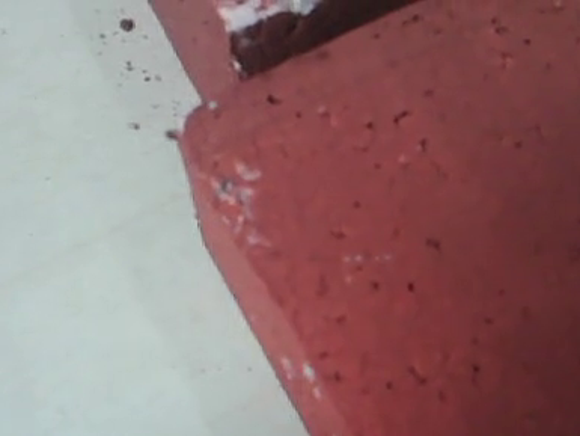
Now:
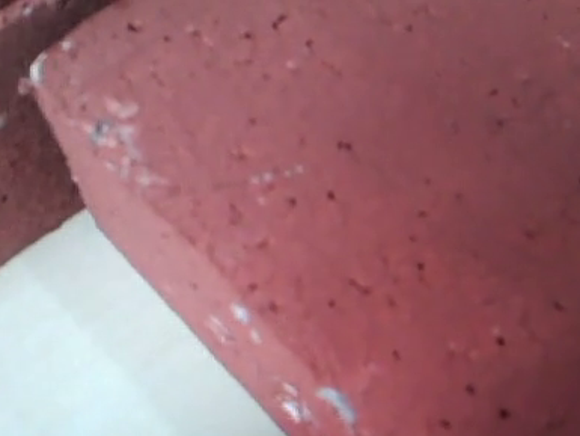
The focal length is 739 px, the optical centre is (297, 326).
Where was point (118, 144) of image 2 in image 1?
moved
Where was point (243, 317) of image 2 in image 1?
moved
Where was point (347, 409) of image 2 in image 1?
moved
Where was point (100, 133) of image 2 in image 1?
moved
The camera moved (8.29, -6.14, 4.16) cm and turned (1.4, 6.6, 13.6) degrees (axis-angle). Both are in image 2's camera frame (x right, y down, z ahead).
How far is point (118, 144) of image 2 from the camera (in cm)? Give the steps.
Match in image 1: it moved, so can't triangulate
Estimated depth ≈ 10.4 cm
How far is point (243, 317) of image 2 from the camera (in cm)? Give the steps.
Match in image 1: it moved, so can't triangulate
Estimated depth ≈ 10.1 cm
